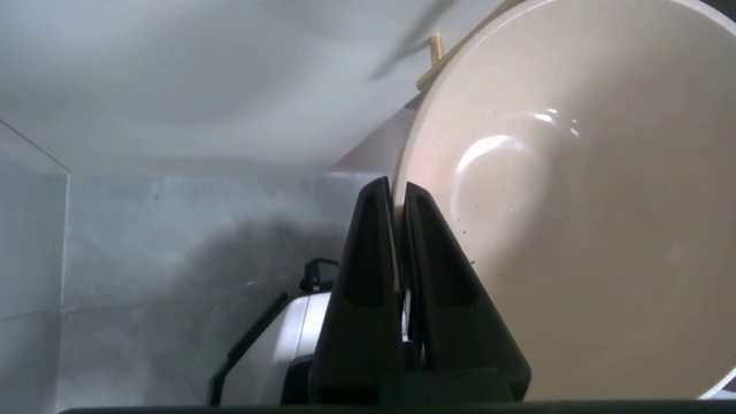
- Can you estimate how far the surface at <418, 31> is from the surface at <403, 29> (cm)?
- 1.2 cm.
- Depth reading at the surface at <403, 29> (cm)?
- 27.6 cm.
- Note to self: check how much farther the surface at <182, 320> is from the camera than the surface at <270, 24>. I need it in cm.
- 44.8 cm.
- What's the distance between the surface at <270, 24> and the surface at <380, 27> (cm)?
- 7.7 cm.
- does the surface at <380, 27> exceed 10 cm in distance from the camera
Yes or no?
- Yes.
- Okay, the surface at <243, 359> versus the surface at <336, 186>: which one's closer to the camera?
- The surface at <243, 359>.
